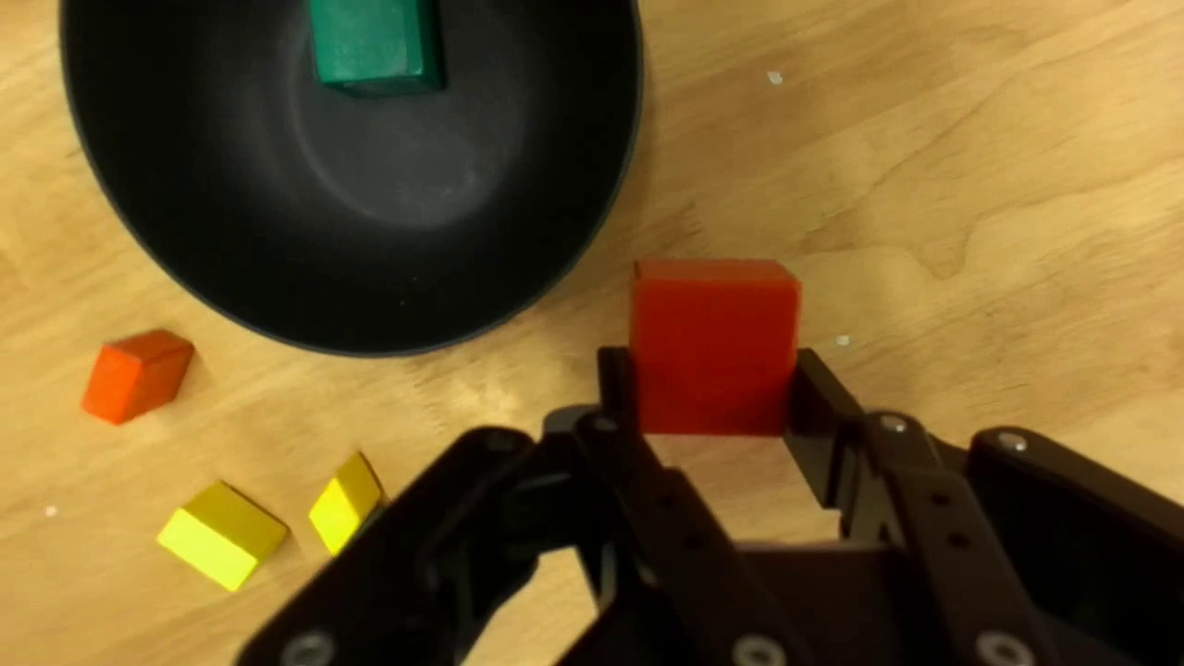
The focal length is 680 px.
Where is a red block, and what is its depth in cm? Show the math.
Location: (714, 346)
Endpoints: (629, 345), (796, 349)
Span in the image = sqrt((796 - 629)**2 + (349 - 345)**2) = 167 px
Real span ~ 3.7 cm
Distance from the camera = focal length * real span / span in the image = 680 * 3.7 / 167 = 15.1 cm
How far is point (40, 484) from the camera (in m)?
0.295
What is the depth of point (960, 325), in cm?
27.7
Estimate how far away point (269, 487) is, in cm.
29.4
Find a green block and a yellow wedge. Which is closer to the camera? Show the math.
Green block: at (371, 41), depth ~ 22.5 cm
Yellow wedge: at (346, 501), depth ~ 26.4 cm
Depths: 22.5 < 26.4
Closer: green block
